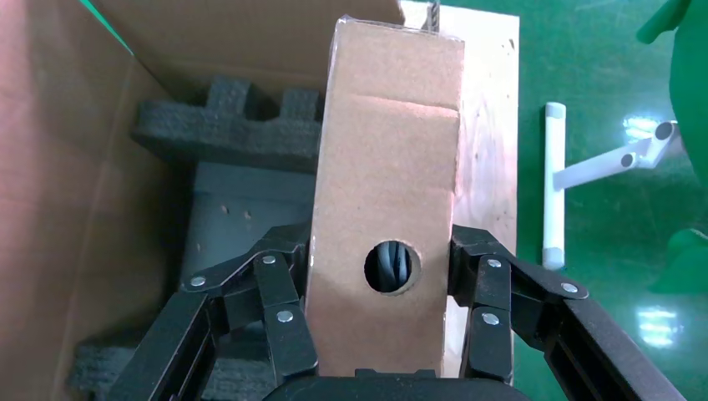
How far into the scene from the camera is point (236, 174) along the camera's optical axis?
470 mm

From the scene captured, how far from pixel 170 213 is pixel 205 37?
23.7 cm

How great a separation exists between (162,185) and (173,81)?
13.4cm

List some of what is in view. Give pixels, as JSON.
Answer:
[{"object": "cardboard box", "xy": [388, 200]}]

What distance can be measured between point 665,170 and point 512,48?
2.313ft

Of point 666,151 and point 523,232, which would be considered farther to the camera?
point 523,232

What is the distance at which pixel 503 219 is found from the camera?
1126 mm

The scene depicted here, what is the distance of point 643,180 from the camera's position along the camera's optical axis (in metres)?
1.261

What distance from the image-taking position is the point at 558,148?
4.009ft

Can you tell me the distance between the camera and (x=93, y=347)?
13.73 inches

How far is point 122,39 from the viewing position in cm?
37.2

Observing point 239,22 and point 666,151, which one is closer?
point 239,22

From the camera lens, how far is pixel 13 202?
0.269 m

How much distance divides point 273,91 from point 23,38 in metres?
0.229

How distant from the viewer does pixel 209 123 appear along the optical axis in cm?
40.6

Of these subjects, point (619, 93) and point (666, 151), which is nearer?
point (666, 151)

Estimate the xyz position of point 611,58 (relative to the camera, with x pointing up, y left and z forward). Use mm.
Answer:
(531, -924, 1305)

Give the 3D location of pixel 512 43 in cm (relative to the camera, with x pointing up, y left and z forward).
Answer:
(53.2, -51.2, 118.9)
